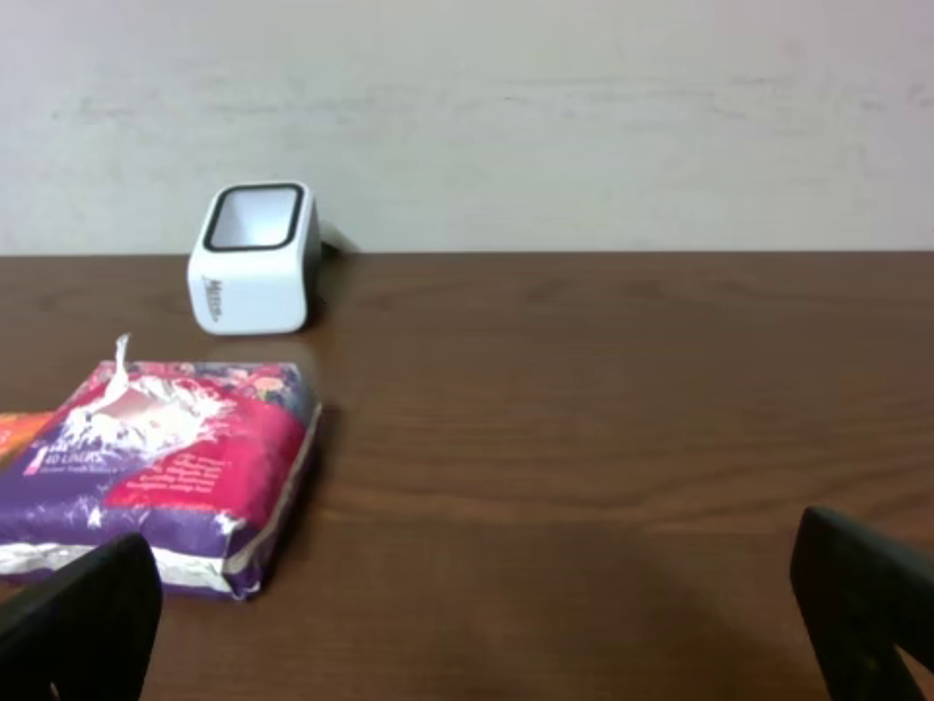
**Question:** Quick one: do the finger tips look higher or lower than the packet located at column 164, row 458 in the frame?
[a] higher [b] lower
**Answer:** [b]

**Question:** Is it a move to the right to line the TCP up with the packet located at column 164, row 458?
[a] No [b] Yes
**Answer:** [a]

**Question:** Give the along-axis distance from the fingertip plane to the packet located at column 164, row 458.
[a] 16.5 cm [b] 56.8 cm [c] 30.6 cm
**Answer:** [a]

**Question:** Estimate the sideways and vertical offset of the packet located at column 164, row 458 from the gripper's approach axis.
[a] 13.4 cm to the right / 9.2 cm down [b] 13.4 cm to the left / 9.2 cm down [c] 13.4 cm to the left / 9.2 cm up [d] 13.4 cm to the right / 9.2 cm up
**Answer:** [b]

